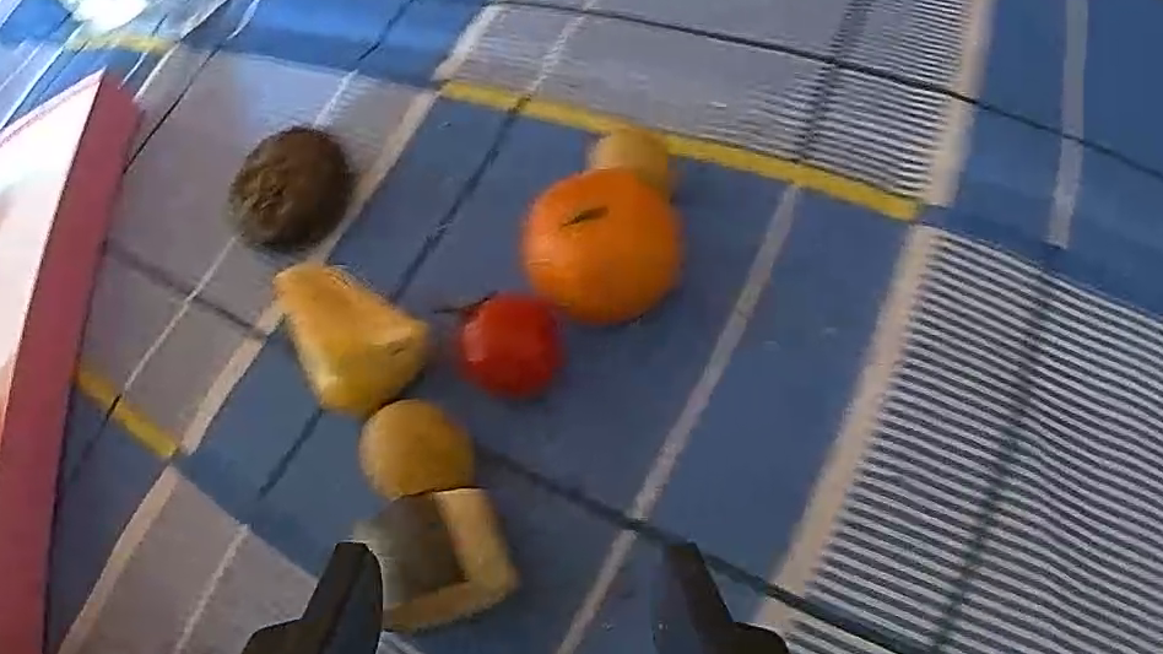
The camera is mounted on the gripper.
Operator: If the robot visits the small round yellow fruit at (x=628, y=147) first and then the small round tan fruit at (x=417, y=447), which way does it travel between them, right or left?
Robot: Left
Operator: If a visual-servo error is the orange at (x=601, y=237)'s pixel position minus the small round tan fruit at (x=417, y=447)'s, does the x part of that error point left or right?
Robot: Right
